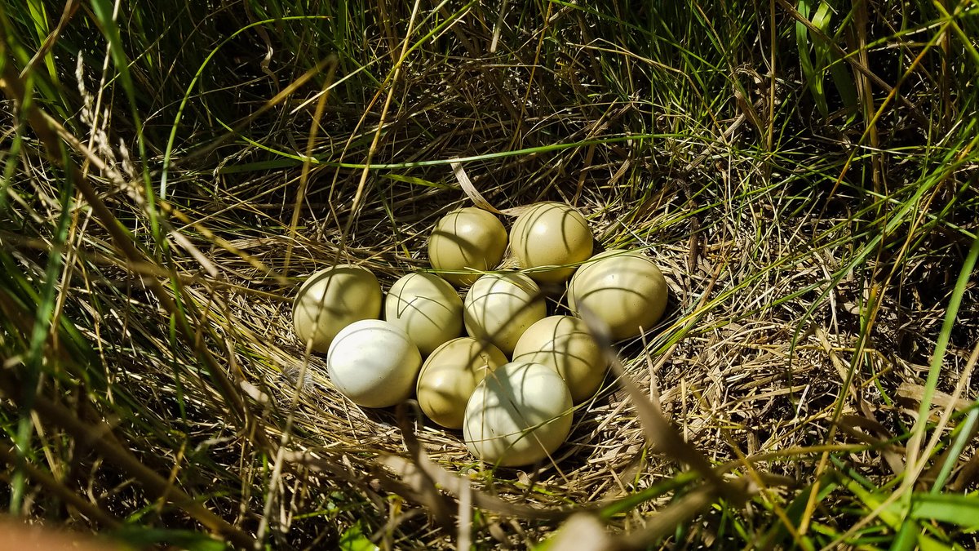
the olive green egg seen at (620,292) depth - 396 mm
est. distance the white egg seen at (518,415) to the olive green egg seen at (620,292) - 70 mm
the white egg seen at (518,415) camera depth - 363 mm
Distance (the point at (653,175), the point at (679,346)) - 83 mm
